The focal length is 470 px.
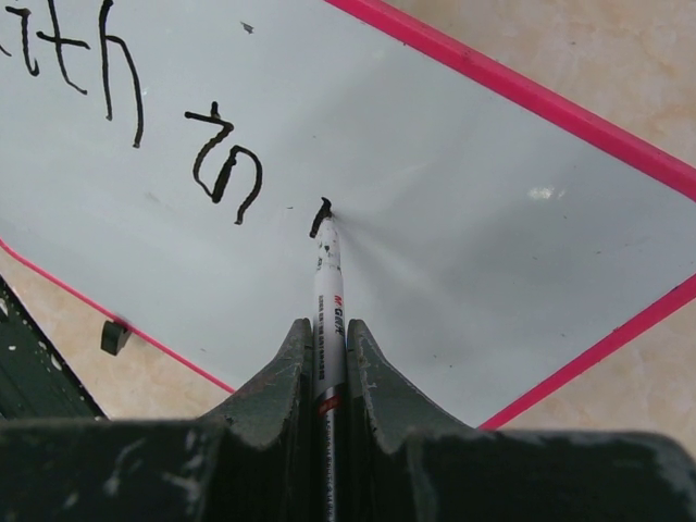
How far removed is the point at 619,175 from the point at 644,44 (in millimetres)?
283

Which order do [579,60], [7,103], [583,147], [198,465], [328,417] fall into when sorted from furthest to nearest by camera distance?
[579,60]
[7,103]
[583,147]
[328,417]
[198,465]

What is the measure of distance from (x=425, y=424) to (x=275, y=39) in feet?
0.41

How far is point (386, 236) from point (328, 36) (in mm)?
72

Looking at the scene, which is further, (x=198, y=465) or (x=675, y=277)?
(x=675, y=277)

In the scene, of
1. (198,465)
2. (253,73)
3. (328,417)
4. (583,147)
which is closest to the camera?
(198,465)

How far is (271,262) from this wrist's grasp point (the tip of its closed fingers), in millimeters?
80

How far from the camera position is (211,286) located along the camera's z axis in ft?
0.85

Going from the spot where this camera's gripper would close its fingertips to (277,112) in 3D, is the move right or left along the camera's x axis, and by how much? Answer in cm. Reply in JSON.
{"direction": "left", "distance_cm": 2.1}

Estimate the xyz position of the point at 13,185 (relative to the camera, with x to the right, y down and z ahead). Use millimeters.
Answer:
(-202, -46, 282)

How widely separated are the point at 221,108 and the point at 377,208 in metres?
0.07

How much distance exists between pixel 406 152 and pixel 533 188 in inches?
1.60

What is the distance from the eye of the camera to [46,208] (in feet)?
0.93

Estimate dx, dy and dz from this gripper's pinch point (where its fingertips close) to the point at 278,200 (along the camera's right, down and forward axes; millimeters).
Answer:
(-24, -46, 42)

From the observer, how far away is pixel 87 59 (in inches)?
7.38

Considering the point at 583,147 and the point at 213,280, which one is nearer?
the point at 583,147

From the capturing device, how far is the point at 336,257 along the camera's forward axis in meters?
0.16

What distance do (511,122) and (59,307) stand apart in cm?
38.3

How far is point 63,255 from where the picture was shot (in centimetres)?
31.1

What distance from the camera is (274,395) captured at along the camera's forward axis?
8.4cm

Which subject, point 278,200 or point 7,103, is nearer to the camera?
point 278,200

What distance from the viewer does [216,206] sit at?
21.1cm

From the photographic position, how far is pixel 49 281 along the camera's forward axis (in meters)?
0.38

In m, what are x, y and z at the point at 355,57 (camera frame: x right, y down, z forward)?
(0.002, -0.060, 0.138)

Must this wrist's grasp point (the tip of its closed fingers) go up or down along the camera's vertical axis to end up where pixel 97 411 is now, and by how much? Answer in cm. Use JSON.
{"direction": "down", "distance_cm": 10.0}

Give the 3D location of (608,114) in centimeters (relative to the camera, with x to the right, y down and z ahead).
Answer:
(18.8, -10.6, 33.7)

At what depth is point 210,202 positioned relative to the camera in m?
0.21
